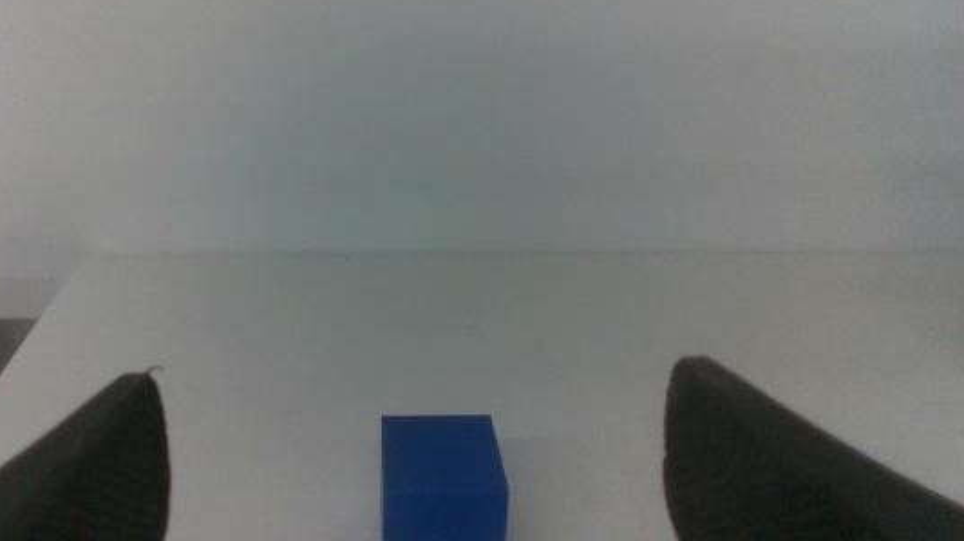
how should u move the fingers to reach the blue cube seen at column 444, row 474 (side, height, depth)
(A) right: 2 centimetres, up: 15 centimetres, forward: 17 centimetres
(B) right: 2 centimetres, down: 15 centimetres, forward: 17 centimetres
B
